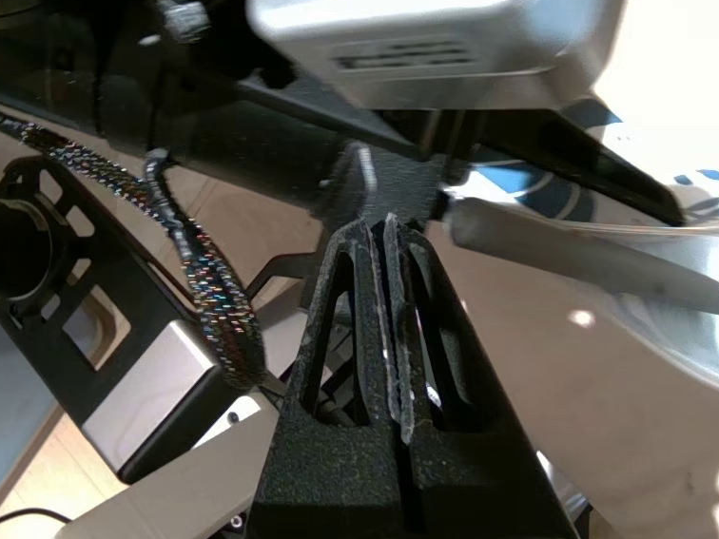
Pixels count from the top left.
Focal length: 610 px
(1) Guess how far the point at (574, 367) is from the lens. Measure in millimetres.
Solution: 265
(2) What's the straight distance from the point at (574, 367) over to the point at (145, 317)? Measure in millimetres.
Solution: 361
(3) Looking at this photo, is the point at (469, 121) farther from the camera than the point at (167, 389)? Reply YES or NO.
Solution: NO
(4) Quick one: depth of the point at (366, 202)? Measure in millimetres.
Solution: 152
